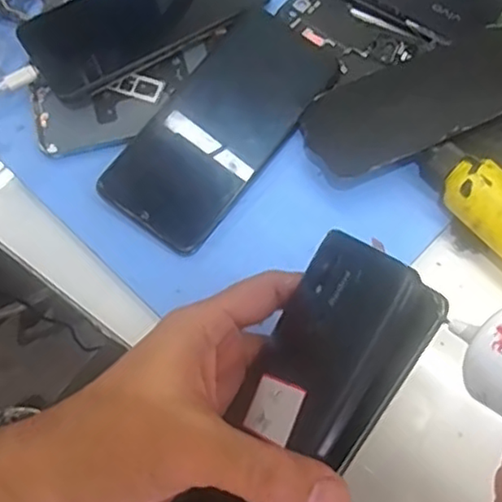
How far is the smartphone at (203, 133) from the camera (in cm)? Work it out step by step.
Opposite edges: (296, 33), (139, 226)
Actual span parallel to the image plane ≈ 15.2 cm
Apparent span = sqrt((296 - 139)^2 + (226 - 33)^2) = 249 px
Focal length ≈ 640 px
Depth = focal length * actual span / apparent span = 640 * 15.2 / 249 = 39.1 cm
